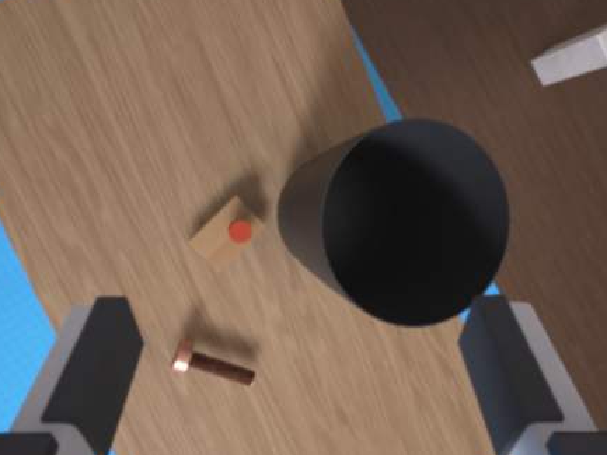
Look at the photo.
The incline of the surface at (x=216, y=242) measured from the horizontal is 0°.
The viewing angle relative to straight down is 15°.
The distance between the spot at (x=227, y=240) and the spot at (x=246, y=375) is 5 in.
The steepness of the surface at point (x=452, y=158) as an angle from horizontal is 89°.
